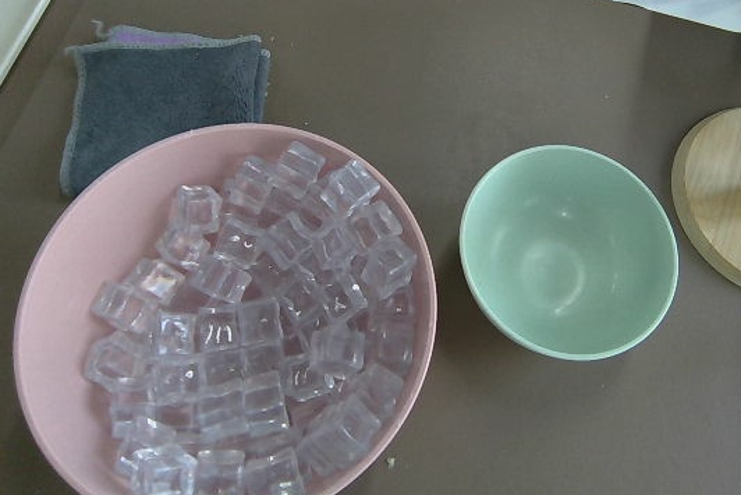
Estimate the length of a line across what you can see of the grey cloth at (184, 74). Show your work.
Physical span ≈ 13.7 cm
Edge pixels: (72, 120), (261, 44)
Apparent span = √((261 − 72)² + (120 − 44)²) = 204 px
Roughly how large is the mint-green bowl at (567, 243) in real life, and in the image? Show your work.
Physical span ≈ 13.4 cm
Edge pixels: (460, 252), (676, 252)
Apparent span = 676 − 460 = 216 px
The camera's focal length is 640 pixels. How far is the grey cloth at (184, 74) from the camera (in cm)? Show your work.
Distance from the camera = focal length × physical span / apparent span = 640 × 13.7 / 204 = 43.0 cm
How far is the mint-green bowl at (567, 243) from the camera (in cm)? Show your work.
Distance from the camera = focal length × physical span / apparent span = 640 × 13.4 / 216 = 39.7 cm
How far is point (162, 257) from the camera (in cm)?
38.0
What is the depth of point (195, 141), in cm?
35.2
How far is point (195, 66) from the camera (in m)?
0.464
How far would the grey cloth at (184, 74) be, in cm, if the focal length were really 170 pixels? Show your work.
Distance from the camera = focal length × physical span / apparent span = 170 × 13.7 / 204 = 11.4 cm
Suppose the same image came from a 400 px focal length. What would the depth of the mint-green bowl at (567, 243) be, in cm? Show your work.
Distance from the camera = focal length × physical span / apparent span = 400 × 13.4 / 216 = 24.8 cm
